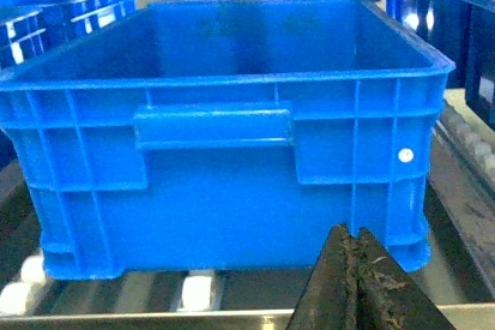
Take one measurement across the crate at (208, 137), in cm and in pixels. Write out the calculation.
Physical size ≈ 29.4 cm
Endpoints: (14, 143), (429, 131)
Apparent size = √((429 - 14)² + (143 - 131)²) = 415 px
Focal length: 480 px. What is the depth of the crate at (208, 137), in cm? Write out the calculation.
Depth = focal length × physical size / apparent size = 480 × 29.4 / 415 = 34.0 cm
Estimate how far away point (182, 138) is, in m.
0.315
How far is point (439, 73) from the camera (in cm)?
30.7
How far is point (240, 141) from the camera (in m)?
0.314
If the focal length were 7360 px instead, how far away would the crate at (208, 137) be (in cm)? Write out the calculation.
Depth = focal length × physical size / apparent size = 7360 × 29.4 / 415 = 521.4 cm
